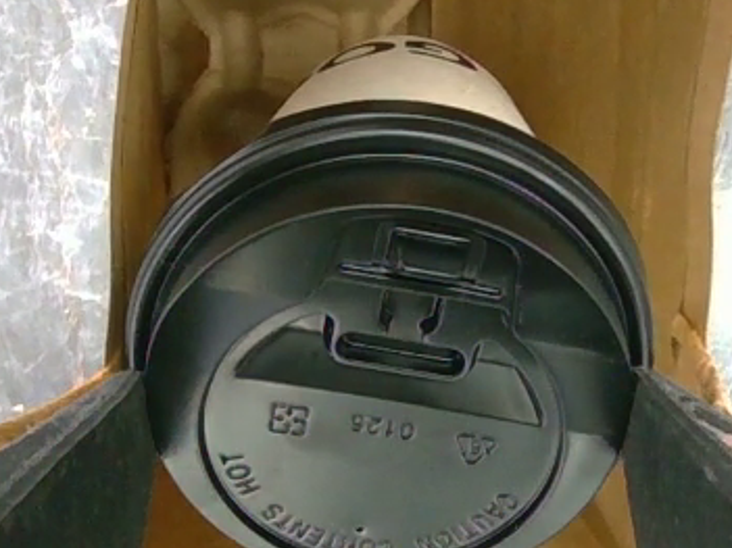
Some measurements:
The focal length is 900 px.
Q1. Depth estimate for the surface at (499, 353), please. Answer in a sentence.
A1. From where the picture was taken, the surface at (499, 353) is about 13.6 cm away.

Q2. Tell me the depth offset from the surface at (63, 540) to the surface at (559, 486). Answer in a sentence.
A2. The distance from the camera to the surface at (559, 486) exceeds that to the surface at (63, 540) by 4.6 cm.

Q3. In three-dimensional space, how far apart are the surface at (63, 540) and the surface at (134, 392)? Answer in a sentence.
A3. From the surface at (63, 540) to the surface at (134, 392) it is 3.1 cm.

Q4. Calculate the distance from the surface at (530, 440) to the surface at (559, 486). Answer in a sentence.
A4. The Euclidean distance from the surface at (530, 440) to the surface at (559, 486) measures 1.1 cm.

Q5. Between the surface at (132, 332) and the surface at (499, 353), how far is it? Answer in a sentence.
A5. Measured point to point, the surface at (499, 353) and the surface at (132, 332) are 5.7 cm apart.

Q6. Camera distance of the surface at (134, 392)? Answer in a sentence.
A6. As far as I can tell, the surface at (134, 392) is 13.0 cm from the camera.

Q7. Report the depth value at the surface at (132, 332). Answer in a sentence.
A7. In this image, the depth of the surface at (132, 332) is roughly 14.3 cm.

